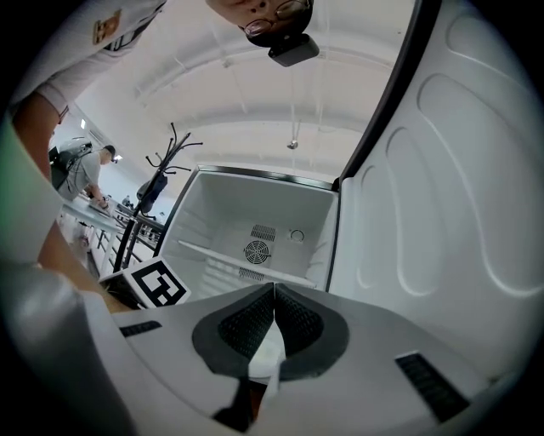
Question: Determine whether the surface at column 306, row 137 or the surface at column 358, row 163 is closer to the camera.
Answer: The surface at column 358, row 163

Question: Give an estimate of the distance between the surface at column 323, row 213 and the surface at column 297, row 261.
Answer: Approximately 7.4 inches

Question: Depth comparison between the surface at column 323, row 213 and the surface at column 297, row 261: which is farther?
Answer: The surface at column 297, row 261

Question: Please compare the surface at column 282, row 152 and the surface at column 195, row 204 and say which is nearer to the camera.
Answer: The surface at column 195, row 204

